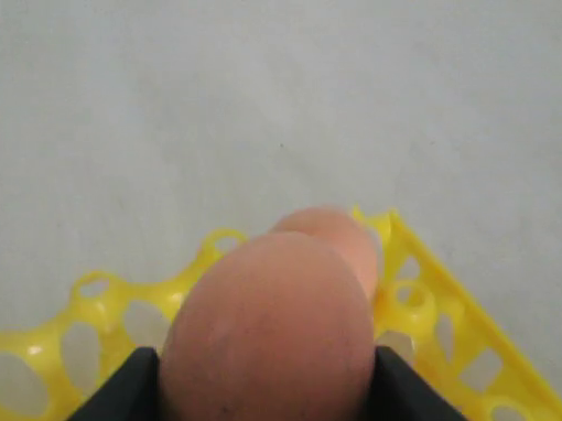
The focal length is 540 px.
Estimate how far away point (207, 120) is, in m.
0.328
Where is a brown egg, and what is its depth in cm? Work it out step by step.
Location: (266, 364)
Endpoints: (165, 344), (363, 401)
Size in the image = √((363 − 165)² + (401 − 344)²) = 206 px
Actual size ≈ 3.9 cm
Distance = focal length × actual size / size in the image = 540 × 3.9 / 206 = 10.2 cm
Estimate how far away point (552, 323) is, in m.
0.232
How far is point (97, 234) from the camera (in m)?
0.266
